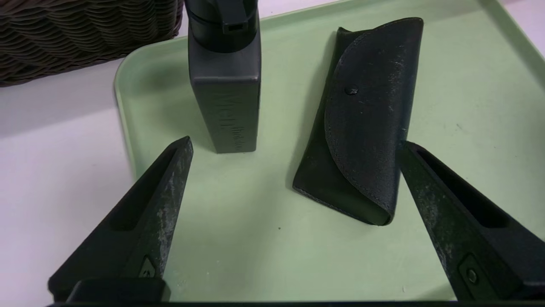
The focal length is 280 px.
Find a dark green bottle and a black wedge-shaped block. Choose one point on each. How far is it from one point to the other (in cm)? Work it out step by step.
Dark green bottle: pixel (225, 85), depth ≈ 12.8 cm
Black wedge-shaped block: pixel (362, 127), depth ≈ 19.4 cm
Offset in the image plane ≈ 8.7 cm
Depth offset = 19.4 - 12.8 = 6.6 cm
Straight-line distance = √(offset in the image plane² + depth offset²) = √(8.7² + 6.6²) = 10.9 cm
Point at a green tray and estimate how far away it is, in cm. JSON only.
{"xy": [263, 256], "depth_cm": 19.7}
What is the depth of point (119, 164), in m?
0.214
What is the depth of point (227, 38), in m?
0.121
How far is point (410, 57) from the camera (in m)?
0.213
